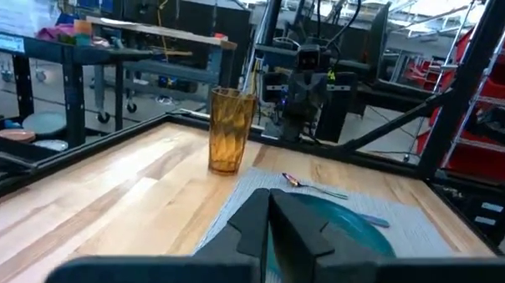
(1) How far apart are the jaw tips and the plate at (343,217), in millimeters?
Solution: 362 millimeters.
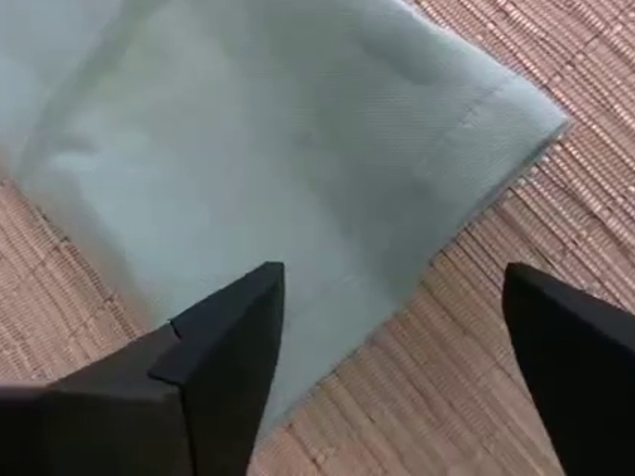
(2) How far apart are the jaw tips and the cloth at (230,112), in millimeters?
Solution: 79 millimeters.
